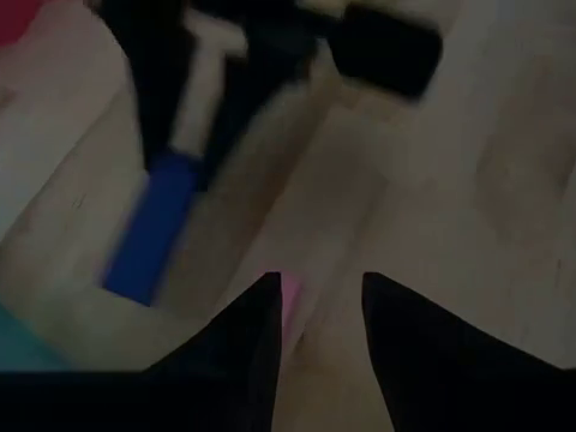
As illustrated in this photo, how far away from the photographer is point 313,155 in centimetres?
22.8

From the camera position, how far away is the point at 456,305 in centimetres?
18.7

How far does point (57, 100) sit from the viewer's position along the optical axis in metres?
0.266

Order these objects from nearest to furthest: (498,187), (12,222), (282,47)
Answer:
(282,47) < (498,187) < (12,222)

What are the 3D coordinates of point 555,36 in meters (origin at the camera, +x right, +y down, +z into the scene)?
(0.169, -0.114, 0.245)

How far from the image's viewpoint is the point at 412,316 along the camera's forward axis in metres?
0.075

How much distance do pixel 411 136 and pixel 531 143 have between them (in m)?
0.066

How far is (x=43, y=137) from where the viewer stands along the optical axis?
10.00 inches

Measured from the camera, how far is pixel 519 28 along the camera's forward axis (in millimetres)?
250

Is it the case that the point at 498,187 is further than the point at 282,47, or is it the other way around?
the point at 498,187

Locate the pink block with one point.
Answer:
[289, 286]

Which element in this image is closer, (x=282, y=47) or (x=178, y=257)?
(x=282, y=47)

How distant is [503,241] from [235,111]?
0.148m

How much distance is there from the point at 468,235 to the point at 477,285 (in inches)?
1.02

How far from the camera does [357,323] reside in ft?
0.620

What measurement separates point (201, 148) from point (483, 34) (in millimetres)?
196

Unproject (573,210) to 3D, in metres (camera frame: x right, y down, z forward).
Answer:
(0.148, -0.003, 0.200)

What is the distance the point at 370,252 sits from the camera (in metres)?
0.202
